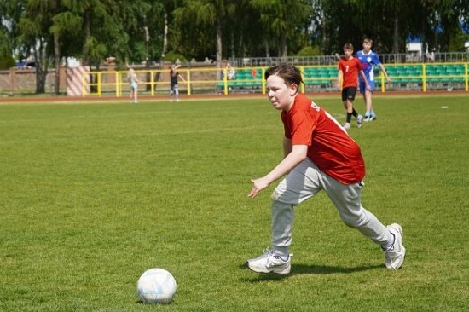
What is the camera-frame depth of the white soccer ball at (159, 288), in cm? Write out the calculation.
Edge pixels: (136, 285), (176, 285)
Real size across the view ~ 27.7 cm
Apparent size = 176 - 136 = 40 px
Focal length ~ 890 px
Distance from the camera = focal length * real size / apparent size = 890 * 27.7 / 40 = 616.3 cm
